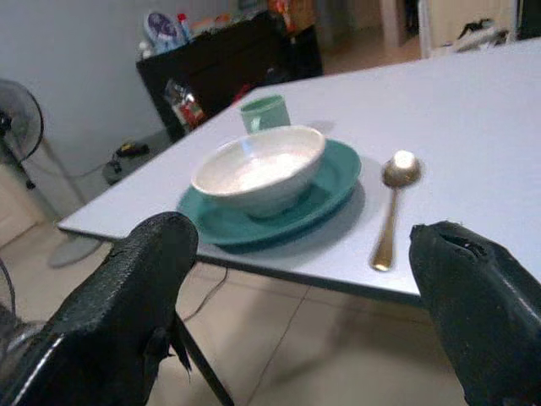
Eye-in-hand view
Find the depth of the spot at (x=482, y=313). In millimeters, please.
It's 69mm away.
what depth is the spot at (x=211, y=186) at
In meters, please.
Roughly 0.403m.
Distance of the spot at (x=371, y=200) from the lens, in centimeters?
The spot at (x=371, y=200) sits about 35.4cm away.
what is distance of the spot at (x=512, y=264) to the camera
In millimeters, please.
That's 68mm.
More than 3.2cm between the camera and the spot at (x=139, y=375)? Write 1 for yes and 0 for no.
1
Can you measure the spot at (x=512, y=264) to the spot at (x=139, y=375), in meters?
roughly 0.077m
